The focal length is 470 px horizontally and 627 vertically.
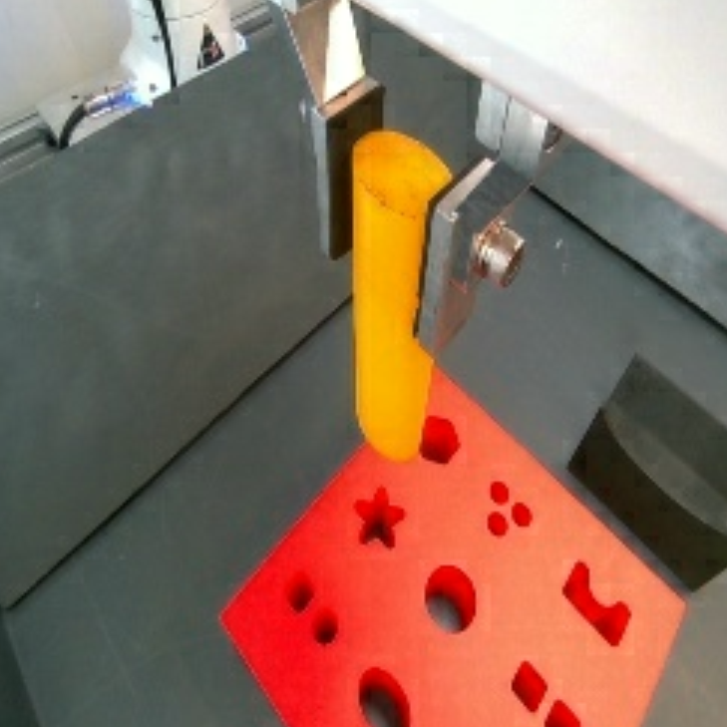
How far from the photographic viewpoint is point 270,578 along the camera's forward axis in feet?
1.07

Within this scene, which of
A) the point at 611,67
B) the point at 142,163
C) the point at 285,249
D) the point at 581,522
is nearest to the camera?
the point at 611,67

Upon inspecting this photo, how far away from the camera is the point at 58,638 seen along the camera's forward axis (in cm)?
35.0

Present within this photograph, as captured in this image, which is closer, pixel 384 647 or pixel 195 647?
pixel 384 647

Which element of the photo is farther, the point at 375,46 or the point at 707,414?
the point at 375,46

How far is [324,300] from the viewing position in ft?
1.61

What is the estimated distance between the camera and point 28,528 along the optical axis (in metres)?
0.36

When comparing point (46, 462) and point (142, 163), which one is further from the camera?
point (142, 163)

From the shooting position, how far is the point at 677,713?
334 mm

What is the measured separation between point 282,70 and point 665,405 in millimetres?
435

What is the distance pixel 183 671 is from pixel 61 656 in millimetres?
94

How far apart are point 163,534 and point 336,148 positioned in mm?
335

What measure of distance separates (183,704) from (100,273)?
0.850 ft

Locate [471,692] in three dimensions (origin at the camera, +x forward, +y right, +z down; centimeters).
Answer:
(29.4, 6.8, 15.7)

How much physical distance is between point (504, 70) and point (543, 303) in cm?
47.3

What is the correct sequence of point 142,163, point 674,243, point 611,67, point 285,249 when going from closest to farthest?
point 611,67
point 142,163
point 285,249
point 674,243

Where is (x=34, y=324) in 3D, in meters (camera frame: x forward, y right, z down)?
(0.358, -0.255, -0.023)

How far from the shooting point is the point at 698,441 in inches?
16.48

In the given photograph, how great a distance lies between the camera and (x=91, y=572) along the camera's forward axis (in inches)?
14.70

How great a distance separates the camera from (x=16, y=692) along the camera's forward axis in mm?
325

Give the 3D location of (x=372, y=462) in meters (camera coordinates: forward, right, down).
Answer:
(0.369, 0.007, 0.058)

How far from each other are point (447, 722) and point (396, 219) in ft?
0.83

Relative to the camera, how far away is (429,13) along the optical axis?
0.08m
